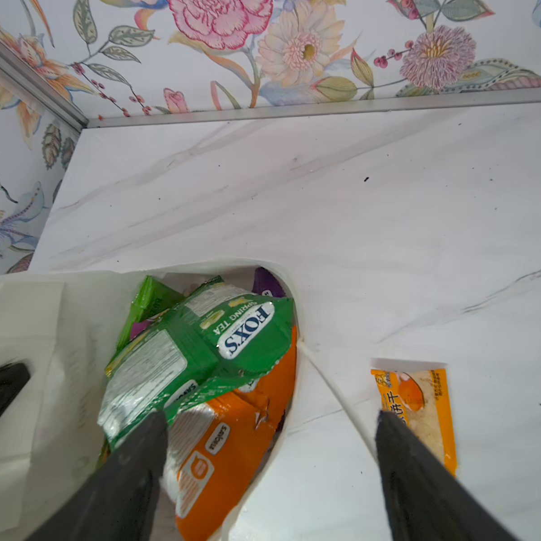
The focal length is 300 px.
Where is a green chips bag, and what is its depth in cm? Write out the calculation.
Pixel: (221, 339)
Edge pixels: (103, 399), (291, 298)
Apparent size = sqrt((291 - 103)^2 + (399 - 298)^2) = 213 px
Physical size ≈ 13.2 cm
Depth = focal length * physical size / apparent size = 300 * 13.2 / 213 = 18.6 cm
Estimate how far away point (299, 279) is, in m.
0.421
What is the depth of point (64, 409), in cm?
23.9
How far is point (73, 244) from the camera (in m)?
0.576
